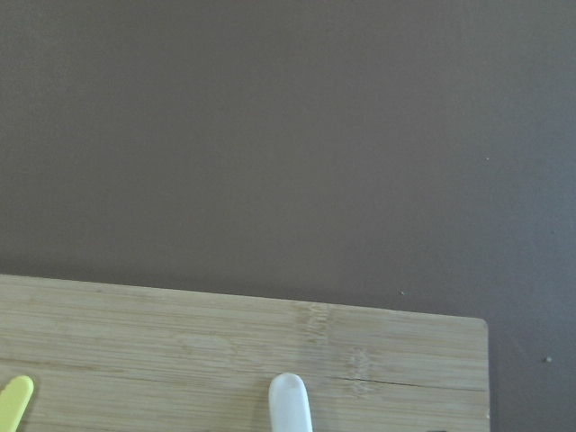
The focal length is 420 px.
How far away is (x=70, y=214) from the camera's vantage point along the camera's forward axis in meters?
0.224

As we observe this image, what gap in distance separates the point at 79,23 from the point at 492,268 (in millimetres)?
279

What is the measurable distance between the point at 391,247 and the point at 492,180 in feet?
0.240

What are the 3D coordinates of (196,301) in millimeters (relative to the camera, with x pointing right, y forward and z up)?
(-45, 204, -41)

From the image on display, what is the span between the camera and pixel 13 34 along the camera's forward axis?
247 millimetres

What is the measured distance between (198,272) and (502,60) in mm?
224

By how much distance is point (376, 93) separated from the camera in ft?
0.822

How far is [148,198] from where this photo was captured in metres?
0.228

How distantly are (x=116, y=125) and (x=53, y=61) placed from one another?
0.056 meters

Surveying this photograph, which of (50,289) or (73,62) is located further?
(73,62)

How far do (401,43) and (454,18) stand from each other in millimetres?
41

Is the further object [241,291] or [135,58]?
[135,58]

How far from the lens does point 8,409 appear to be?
0.608 ft

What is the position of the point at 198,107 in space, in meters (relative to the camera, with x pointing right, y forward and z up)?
(-0.052, 0.242, 0.064)

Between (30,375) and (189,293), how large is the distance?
0.080 meters

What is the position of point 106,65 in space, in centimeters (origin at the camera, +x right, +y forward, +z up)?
(-10.7, 24.5, 9.0)

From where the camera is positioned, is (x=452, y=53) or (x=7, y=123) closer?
(x=7, y=123)

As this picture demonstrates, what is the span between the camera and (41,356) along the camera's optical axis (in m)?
0.194

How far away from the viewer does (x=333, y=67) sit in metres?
0.253

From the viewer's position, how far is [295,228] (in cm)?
22.9

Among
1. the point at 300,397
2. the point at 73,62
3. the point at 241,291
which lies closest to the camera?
the point at 300,397

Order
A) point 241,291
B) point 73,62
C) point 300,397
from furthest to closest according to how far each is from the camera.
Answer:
point 73,62 > point 241,291 > point 300,397

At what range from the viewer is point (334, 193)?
0.769 feet
